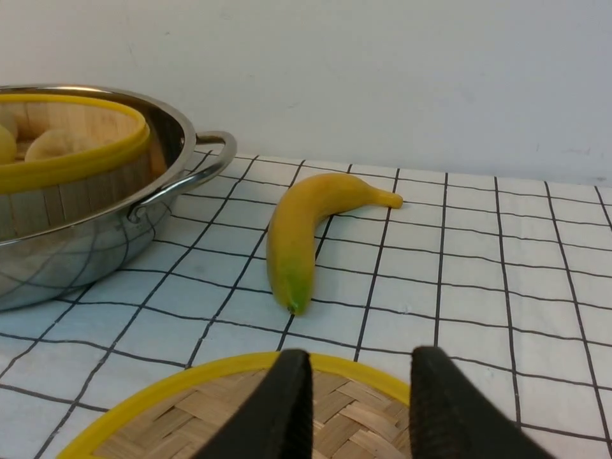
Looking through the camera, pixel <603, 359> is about 31.7 cm away.
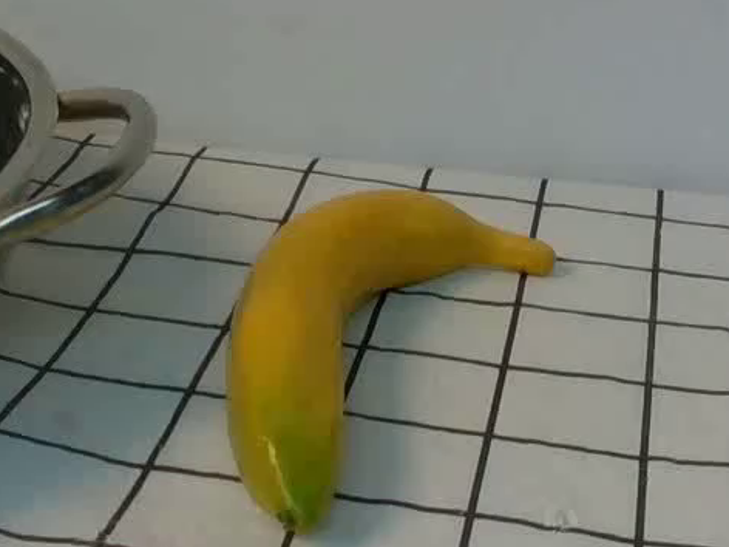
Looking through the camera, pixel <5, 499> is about 36.8 cm away.
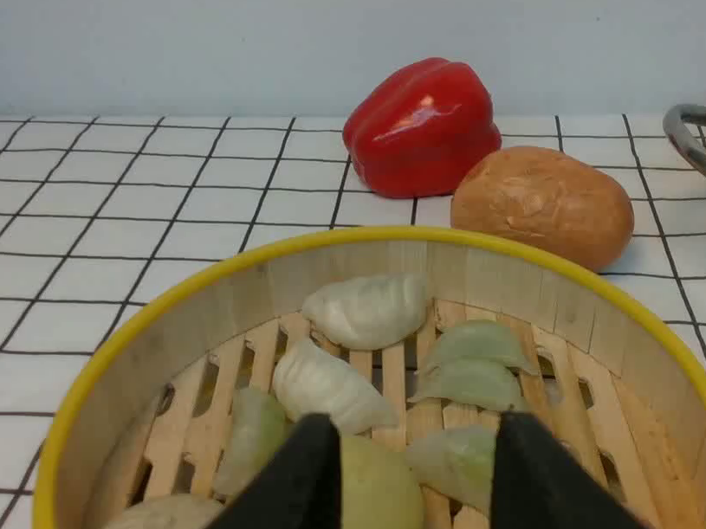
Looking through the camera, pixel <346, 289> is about 35.0 cm away.
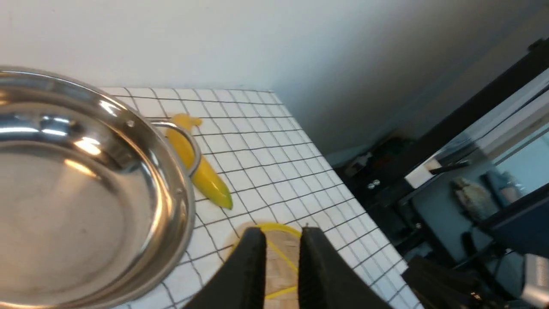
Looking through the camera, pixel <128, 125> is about 45.2 cm away.
